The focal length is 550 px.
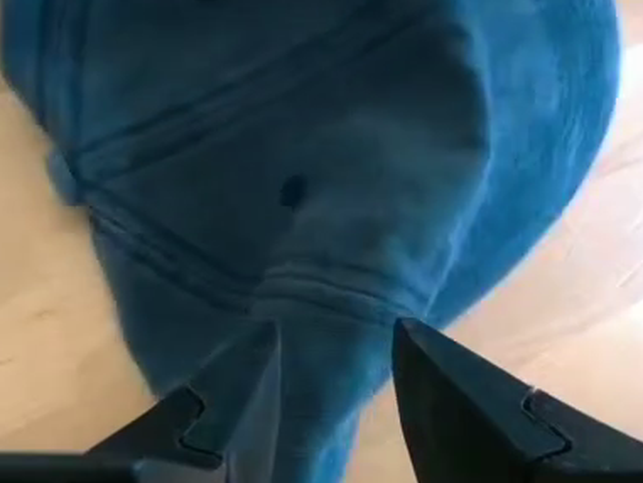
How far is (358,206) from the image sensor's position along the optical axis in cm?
13.7

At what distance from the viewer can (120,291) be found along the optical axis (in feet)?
0.503

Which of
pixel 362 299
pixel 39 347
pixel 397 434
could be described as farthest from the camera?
pixel 397 434

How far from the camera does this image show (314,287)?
0.417ft

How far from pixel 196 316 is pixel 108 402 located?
3.5 cm

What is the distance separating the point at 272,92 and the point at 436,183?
0.054m

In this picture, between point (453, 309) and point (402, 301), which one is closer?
point (402, 301)

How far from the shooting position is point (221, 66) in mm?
157

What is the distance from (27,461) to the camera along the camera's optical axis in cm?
3.3

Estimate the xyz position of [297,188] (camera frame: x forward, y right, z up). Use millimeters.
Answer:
(150, -7, 15)

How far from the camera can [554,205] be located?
7.59 inches

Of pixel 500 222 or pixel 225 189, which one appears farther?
pixel 500 222

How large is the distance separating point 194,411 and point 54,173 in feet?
0.375

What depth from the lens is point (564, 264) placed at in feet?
0.706

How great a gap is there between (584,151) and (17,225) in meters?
0.186

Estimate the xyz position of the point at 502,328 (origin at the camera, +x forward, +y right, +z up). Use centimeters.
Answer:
(20.0, 6.3, -3.1)

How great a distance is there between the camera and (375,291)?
12.7 cm

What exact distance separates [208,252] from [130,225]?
2.4 centimetres

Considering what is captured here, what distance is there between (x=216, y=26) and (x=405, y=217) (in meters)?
0.079

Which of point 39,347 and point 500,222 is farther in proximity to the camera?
point 500,222

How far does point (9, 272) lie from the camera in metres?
0.149

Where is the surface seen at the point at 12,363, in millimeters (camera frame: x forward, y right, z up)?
(143, -86, -34)

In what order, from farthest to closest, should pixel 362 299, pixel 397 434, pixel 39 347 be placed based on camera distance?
pixel 397 434 → pixel 39 347 → pixel 362 299
